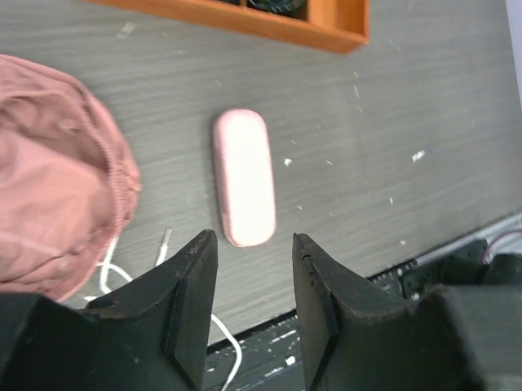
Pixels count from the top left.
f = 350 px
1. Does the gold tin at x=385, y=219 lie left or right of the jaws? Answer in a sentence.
This image doesn't seem to have a gold tin in it.
